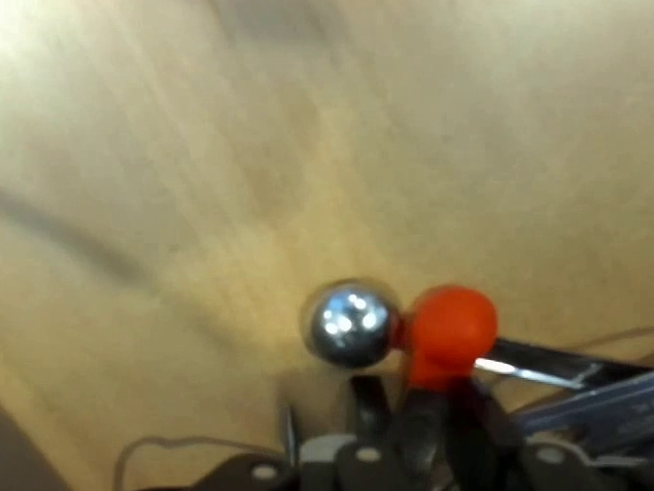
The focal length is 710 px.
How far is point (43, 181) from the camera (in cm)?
15.1
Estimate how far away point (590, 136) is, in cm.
15.2
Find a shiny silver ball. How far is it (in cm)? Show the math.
Position in the image: (352, 325)
Opposite edges: (306, 311), (394, 335)
Size in the image = √((394 − 306)² + (335 − 311)²) = 91 px
Real size ≈ 2.1 cm
Depth = focal length × real size / size in the image = 710 × 2.1 / 91 = 16.4 cm
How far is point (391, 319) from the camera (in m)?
0.16
